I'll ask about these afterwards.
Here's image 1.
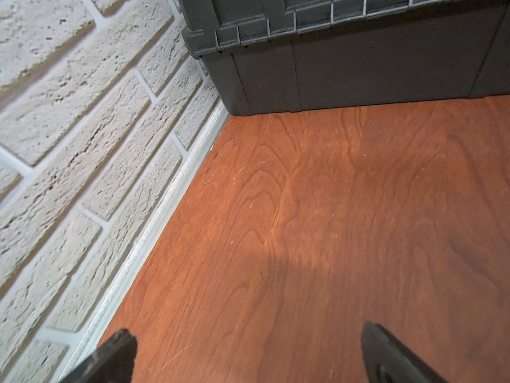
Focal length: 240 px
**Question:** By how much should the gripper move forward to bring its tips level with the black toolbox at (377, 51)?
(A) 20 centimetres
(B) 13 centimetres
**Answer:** (A) 20 centimetres

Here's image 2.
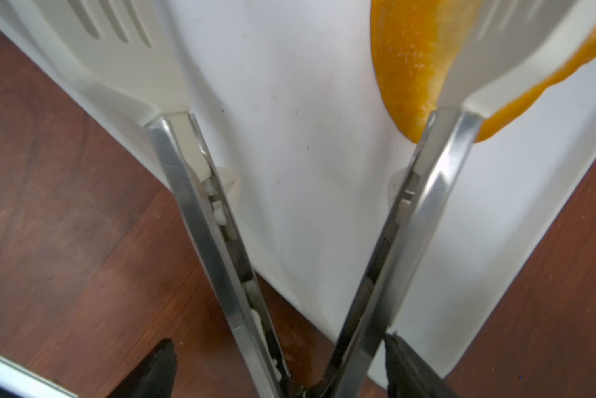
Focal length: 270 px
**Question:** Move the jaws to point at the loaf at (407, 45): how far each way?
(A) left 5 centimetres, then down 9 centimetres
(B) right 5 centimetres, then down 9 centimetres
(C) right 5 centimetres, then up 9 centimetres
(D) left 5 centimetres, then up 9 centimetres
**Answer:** (C) right 5 centimetres, then up 9 centimetres

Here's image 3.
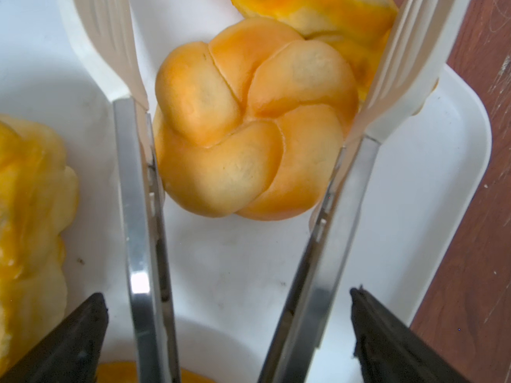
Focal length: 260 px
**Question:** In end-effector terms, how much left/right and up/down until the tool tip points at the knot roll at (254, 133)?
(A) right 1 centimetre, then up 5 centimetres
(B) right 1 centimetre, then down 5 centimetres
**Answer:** (A) right 1 centimetre, then up 5 centimetres

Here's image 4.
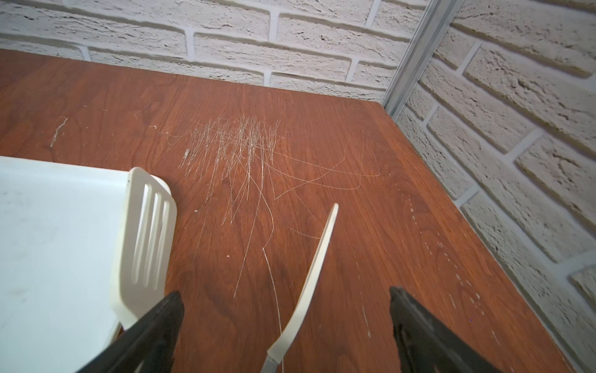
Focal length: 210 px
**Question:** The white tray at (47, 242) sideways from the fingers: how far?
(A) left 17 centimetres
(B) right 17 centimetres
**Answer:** (A) left 17 centimetres

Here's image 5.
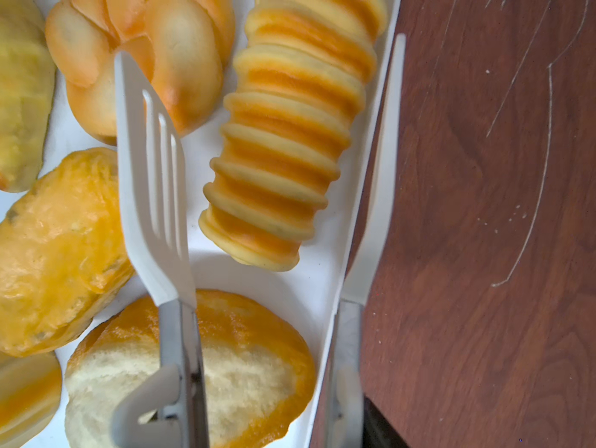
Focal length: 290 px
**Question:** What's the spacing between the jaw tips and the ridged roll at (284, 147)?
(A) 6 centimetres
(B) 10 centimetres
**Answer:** (B) 10 centimetres

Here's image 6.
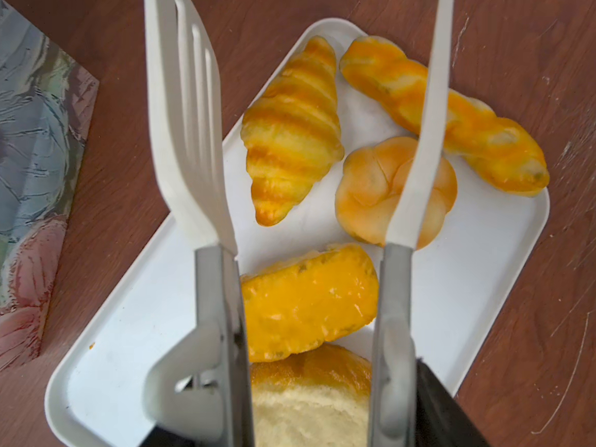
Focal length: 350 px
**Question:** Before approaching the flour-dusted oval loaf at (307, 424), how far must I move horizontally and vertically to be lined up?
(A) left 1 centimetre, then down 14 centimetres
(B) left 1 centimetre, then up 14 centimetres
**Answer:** (A) left 1 centimetre, then down 14 centimetres

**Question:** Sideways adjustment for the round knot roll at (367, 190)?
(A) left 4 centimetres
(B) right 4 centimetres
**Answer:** (B) right 4 centimetres

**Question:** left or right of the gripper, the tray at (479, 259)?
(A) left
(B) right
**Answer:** (B) right

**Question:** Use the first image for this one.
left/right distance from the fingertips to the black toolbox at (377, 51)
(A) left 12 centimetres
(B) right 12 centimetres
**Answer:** (B) right 12 centimetres

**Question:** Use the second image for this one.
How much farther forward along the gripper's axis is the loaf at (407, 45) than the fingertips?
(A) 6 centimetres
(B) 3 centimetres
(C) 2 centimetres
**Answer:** (A) 6 centimetres

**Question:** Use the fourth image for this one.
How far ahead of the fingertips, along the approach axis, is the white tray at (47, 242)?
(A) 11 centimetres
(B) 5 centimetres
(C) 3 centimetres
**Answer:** (B) 5 centimetres

